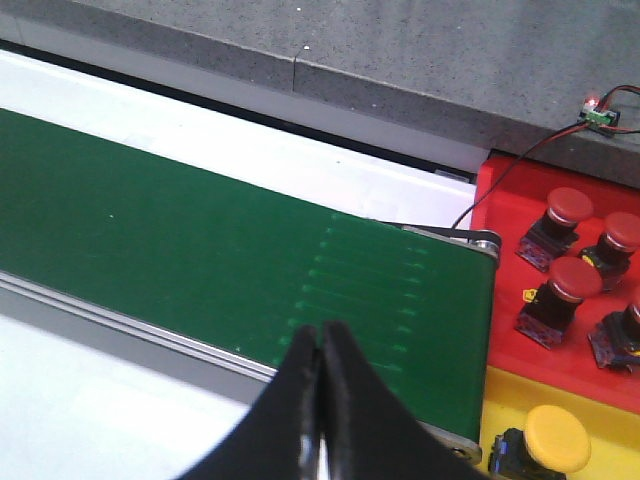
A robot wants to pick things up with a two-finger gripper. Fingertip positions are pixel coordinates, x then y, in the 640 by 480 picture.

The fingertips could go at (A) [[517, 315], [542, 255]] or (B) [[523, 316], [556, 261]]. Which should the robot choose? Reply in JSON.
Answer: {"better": "B", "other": "slips"}

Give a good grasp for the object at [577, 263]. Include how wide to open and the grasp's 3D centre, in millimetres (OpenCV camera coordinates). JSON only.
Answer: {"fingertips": [[525, 275], [594, 321]], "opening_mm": 58, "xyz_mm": [190, 54, 389]}

